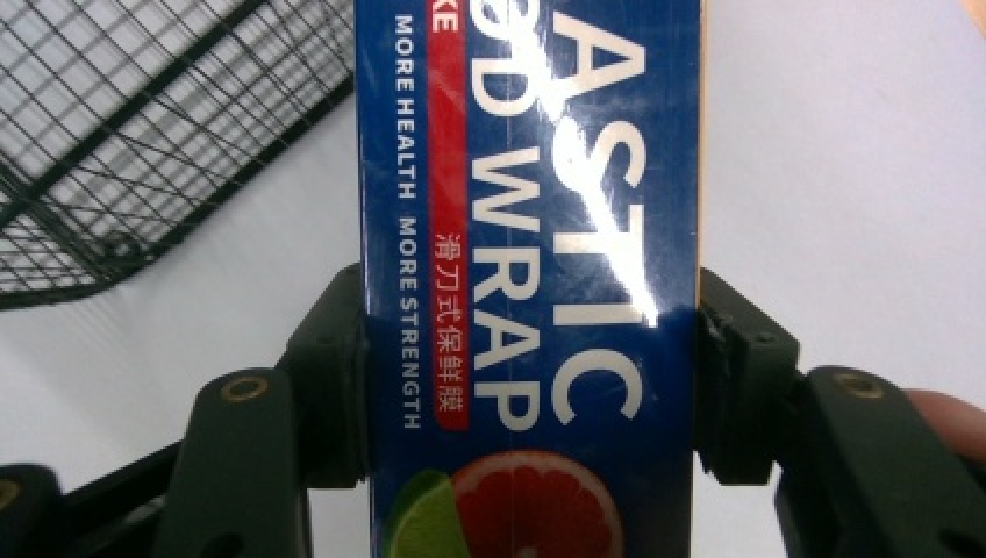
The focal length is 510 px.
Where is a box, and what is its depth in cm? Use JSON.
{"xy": [529, 98], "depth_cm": 6.5}
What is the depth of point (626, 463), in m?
0.072
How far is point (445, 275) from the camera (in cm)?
6.6
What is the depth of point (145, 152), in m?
0.219
